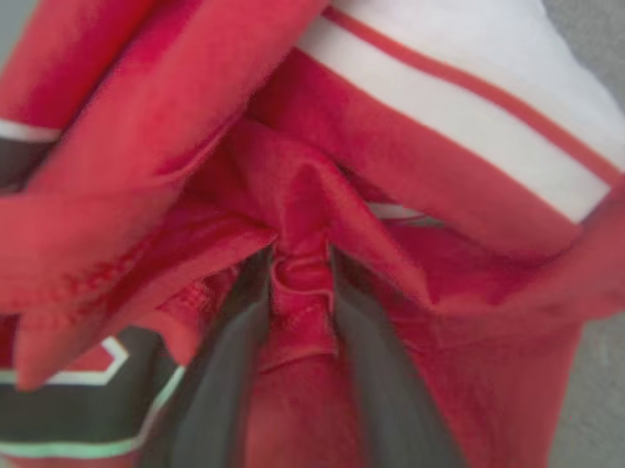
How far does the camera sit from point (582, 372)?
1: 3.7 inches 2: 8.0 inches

1: 3.7 inches

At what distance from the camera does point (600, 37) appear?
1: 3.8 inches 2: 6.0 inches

1: 3.8 inches

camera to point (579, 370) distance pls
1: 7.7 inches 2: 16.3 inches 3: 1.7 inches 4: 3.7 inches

4: 3.7 inches

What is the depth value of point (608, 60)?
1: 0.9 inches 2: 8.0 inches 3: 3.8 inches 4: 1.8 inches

3: 3.8 inches

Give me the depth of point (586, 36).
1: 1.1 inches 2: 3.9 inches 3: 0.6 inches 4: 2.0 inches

2: 3.9 inches

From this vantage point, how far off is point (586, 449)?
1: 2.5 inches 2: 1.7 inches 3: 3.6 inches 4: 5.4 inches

3: 3.6 inches

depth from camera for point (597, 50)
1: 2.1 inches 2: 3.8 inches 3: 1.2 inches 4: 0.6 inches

2: 3.8 inches

